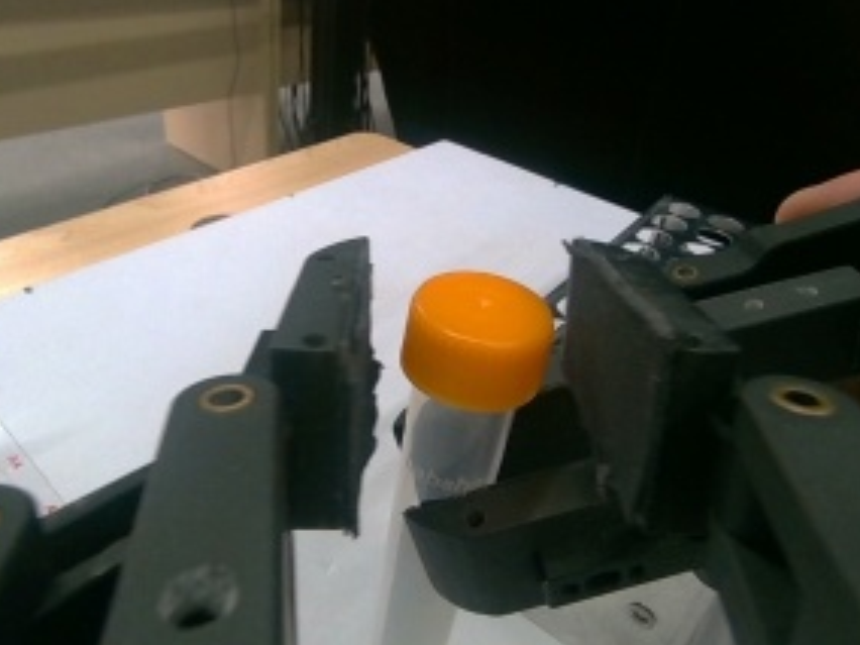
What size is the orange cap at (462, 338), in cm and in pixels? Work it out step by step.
Actual size ≈ 2.0 cm
Edge pixels: (406, 327), (545, 355)
Apparent size = sqrt((545 - 406)^2 + (355 - 327)^2) = 142 px
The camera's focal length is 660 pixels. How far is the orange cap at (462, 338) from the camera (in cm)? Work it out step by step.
Depth = focal length * actual size / apparent size = 660 * 2.0 / 142 = 9.3 cm
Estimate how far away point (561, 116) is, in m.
1.206
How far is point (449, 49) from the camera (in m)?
1.353
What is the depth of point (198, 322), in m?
0.365
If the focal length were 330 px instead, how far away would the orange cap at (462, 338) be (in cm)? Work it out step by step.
Depth = focal length * actual size / apparent size = 330 * 2.0 / 142 = 4.6 cm
